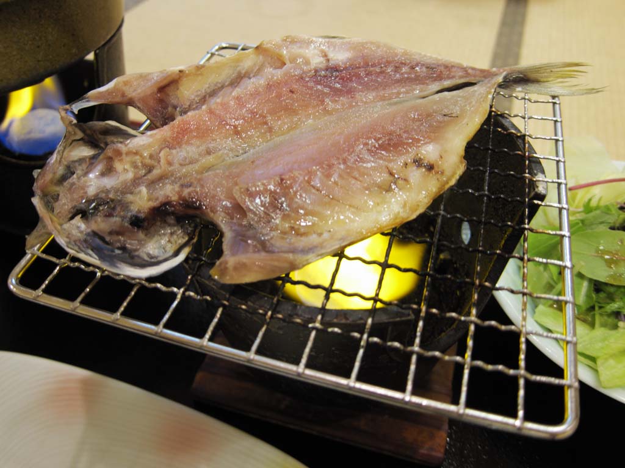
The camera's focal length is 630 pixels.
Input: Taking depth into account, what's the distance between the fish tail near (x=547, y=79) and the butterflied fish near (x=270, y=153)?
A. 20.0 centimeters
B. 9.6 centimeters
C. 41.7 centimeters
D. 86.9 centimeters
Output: B.
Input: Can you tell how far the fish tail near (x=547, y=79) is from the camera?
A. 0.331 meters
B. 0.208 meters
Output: B.
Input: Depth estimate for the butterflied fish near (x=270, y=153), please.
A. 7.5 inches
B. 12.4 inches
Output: A.
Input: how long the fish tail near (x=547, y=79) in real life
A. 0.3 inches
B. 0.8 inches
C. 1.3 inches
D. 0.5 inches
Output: C.
